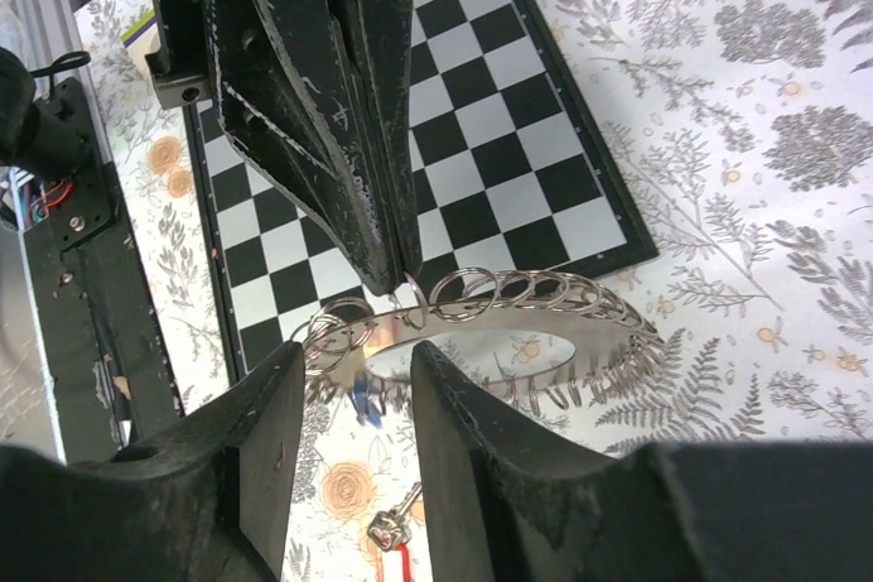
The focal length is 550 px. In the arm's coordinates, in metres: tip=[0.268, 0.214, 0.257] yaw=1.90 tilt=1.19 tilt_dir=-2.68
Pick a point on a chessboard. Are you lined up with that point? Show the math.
Chessboard: pixel (522, 196)
Where the gripper would land if lowered straight down: (477, 412)
Error right in the picture ~ 0.044 m
Error up in the picture ~ 0.145 m
Picture right, in the arm's axes = (cos(yaw), sin(yaw)) = (cos(1.90), sin(1.90)) = (-0.323, 0.946)
Picture up, in the arm's axes = (-sin(yaw), cos(yaw)) = (-0.946, -0.323)
Move = error right * picture right + error up * picture up = 0.044 * (-0.323, 0.946) + 0.145 * (-0.946, -0.323) = (-0.151, -0.005) m
Goal = tip + move = (0.268, 0.214) + (-0.151, -0.005) = (0.117, 0.209) m
Distance to move = sqrt((-0.151)**2 + (-0.005)**2) = 0.151 m
Lined up (within 0.02 m)? 0.151 >= 0.02, so no
